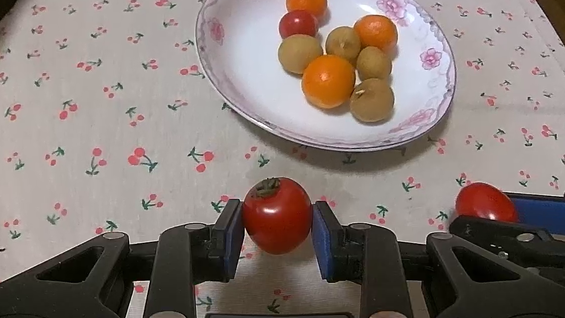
**Question:** Jaw opening for the red tomato at (276, 209), in centimetres? No need to be exact.
**Answer:** about 3 centimeters

**Question:** the cherry-print cloth vs the red tomato at (276, 209), which is further away
**Answer:** the cherry-print cloth

